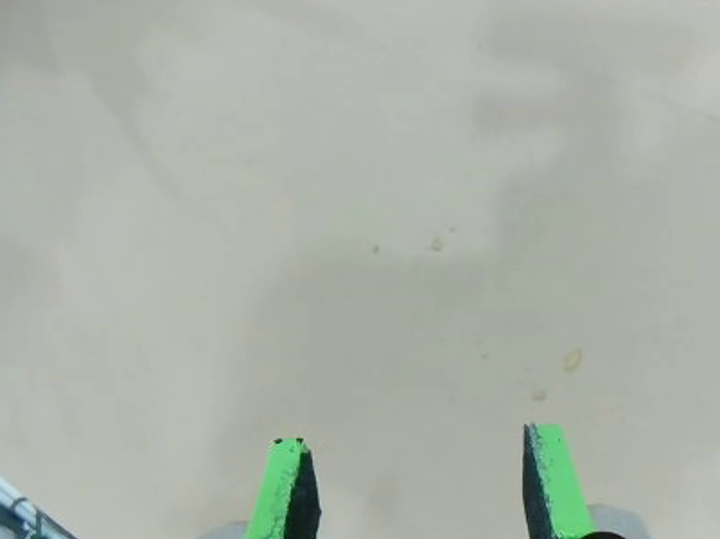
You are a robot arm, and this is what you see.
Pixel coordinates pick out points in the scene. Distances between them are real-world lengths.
point x=137, y=309–point x=70, y=121 distance: 101 millimeters
point x=70, y=121 depth from viewpoint: 298 millimeters
point x=518, y=324 observed depth: 280 millimeters
point x=349, y=128 depth value: 272 millimeters
point x=349, y=61 depth value: 264 millimeters
